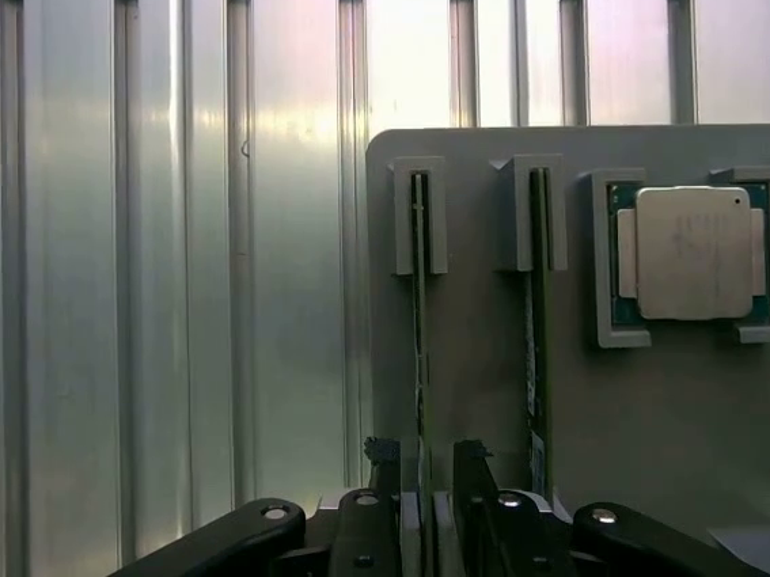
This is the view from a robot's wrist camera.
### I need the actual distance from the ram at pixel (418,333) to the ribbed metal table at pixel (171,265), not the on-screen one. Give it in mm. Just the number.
91

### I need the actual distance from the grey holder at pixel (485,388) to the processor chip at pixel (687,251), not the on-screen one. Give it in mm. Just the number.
79

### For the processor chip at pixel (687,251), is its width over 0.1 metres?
No

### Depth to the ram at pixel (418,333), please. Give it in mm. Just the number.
167

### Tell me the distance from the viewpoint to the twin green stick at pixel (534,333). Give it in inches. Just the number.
6.7

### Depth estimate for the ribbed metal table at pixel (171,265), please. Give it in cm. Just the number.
18.7

